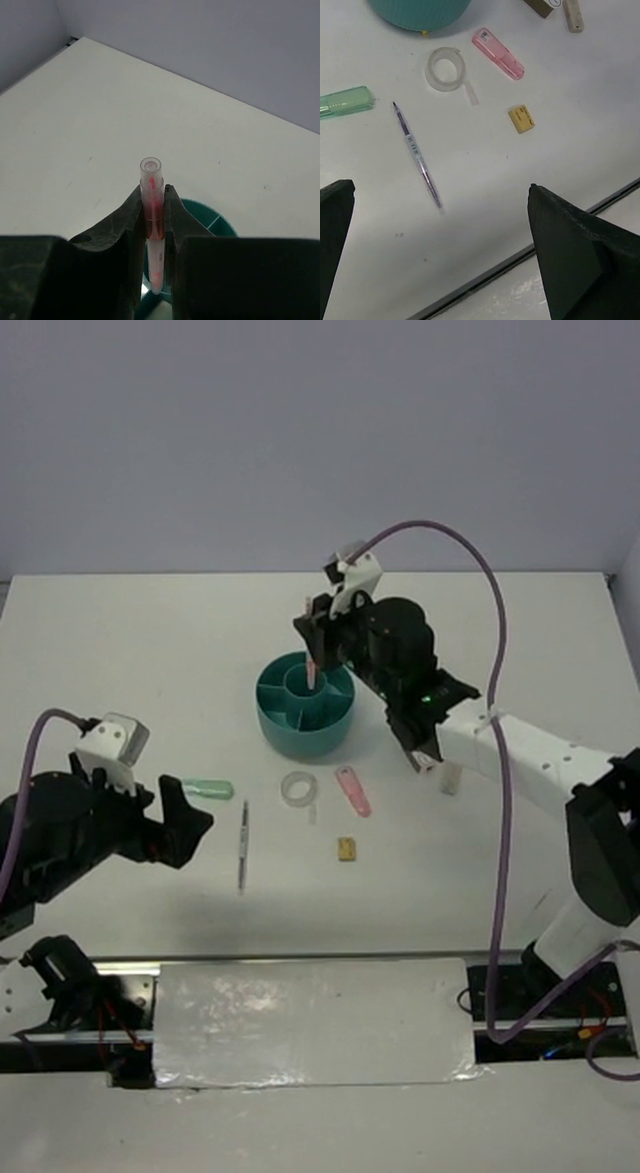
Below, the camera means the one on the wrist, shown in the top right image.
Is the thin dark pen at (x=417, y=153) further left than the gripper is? Yes.
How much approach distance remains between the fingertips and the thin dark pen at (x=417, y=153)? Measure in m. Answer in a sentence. Measured along the approach axis, the fingertips are short of the thin dark pen at (x=417, y=153) by 0.160 m.
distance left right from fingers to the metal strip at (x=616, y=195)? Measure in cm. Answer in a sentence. Measured left/right from the fingertips, the metal strip at (x=616, y=195) sits 23.4 cm to the right.
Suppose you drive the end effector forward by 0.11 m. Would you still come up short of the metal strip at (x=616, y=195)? Yes.
